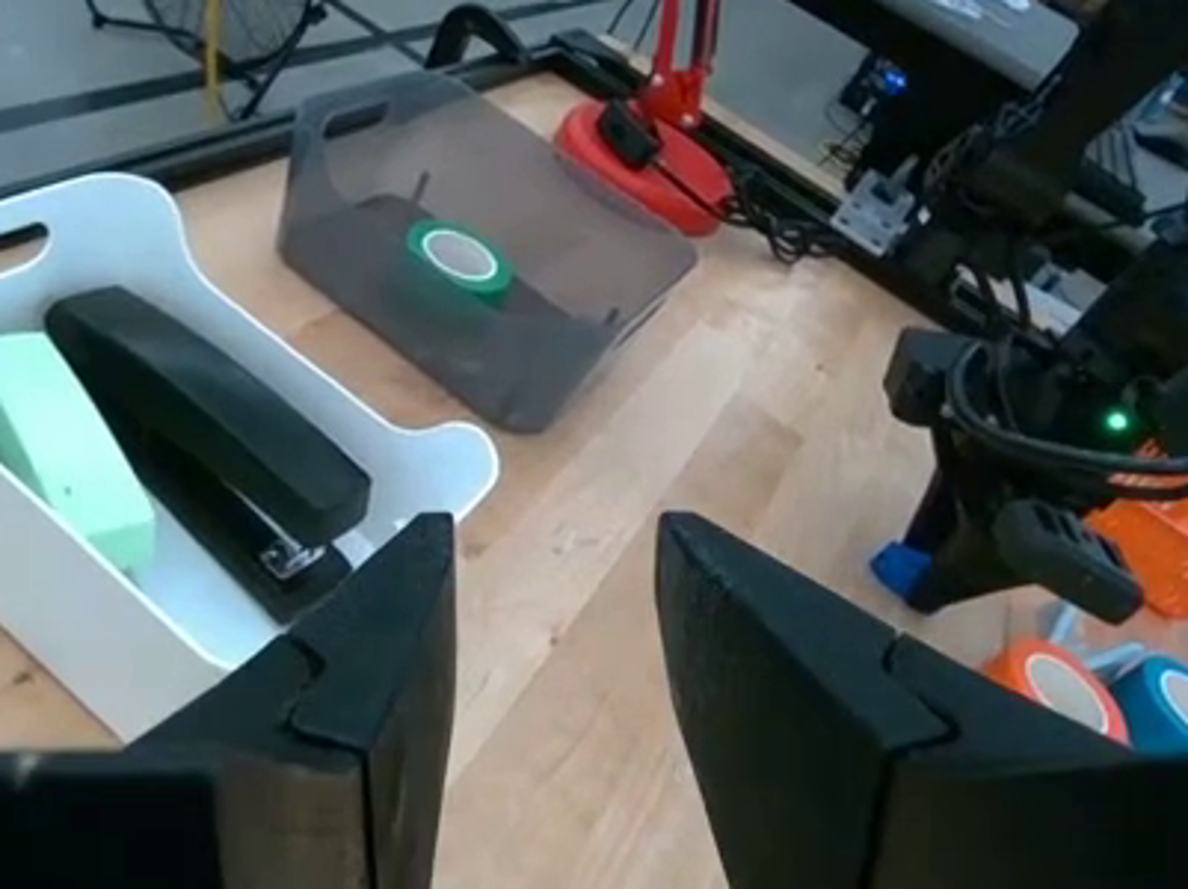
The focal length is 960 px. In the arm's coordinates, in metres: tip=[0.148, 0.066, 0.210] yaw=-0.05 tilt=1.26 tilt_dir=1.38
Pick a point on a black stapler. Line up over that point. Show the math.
Black stapler: at (205, 428)
Where the gripper would land: below the picture
Offset right in the picture ≈ -0.038 m
Offset up in the picture ≈ 0.175 m
Picture right, in the arm's axes = (cos(yaw), sin(yaw)) = (cos(-0.05), sin(-0.05)) = (0.999, -0.050)
Picture up, in the arm's axes = (-sin(yaw), cos(yaw)) = (0.050, 0.999)
Move = offset right × picture right + offset up × picture up = -0.038 × (0.999, -0.050) + 0.175 × (0.050, 0.999) = (-0.029, 0.177) m
Target = tip + move = (0.148, 0.066) + (-0.029, 0.177) = (0.119, 0.243) m
Distance to move = √((-0.029)² + 0.177²) = 0.179 m
Lined up already (within 0.02 m)? 0.179 ≥ 0.02, so no
